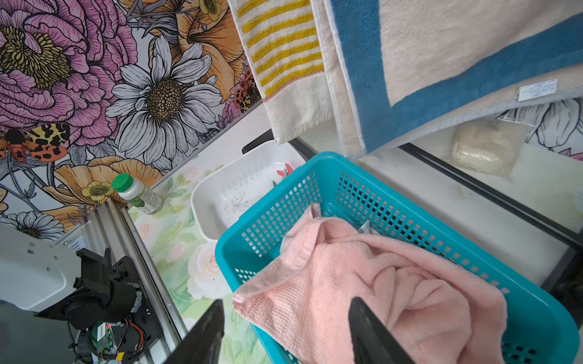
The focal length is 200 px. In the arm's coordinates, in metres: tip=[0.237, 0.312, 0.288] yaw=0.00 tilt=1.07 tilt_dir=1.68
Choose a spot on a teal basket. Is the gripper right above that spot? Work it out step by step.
Teal basket: pixel (326, 173)
Going straight down, the gripper lands at: (318, 328)
Offset right in the picture ≈ 0.035 m
Offset up in the picture ≈ 0.226 m
Picture right, in the arm's axes = (cos(yaw), sin(yaw)) = (cos(0.00), sin(0.00)) = (1.000, 0.000)
Picture up, in the arm's axes = (-sin(yaw), cos(yaw)) = (0.000, 1.000)
Move = offset right × picture right + offset up × picture up = 0.035 × (1.000, 0.000) + 0.226 × (0.000, 1.000) = (0.035, 0.226) m
Target = tip + move = (0.237, 0.312) + (0.035, 0.226) = (0.272, 0.538) m
Length of the move = √(0.035² + 0.226²) = 0.229 m
Lined up (within 0.02 m)? 0.229 ≥ 0.02, so no
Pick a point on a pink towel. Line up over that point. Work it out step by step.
Pink towel: pixel (440, 310)
Going straight down, the gripper lands at: (318, 328)
Offset right in the picture ≈ 0.144 m
Offset up in the picture ≈ 0.016 m
Picture right, in the arm's axes = (cos(yaw), sin(yaw)) = (cos(0.00), sin(0.00)) = (1.000, 0.000)
Picture up, in the arm's axes = (-sin(yaw), cos(yaw)) = (0.000, 1.000)
Move = offset right × picture right + offset up × picture up = 0.144 × (1.000, 0.000) + 0.016 × (0.000, 1.000) = (0.144, 0.016) m
Target = tip + move = (0.237, 0.312) + (0.144, 0.016) = (0.381, 0.328) m
Length of the move = √(0.144² + 0.016²) = 0.145 m
Lined up before moving (within 0.02 m)? 0.145 ≥ 0.02, so no
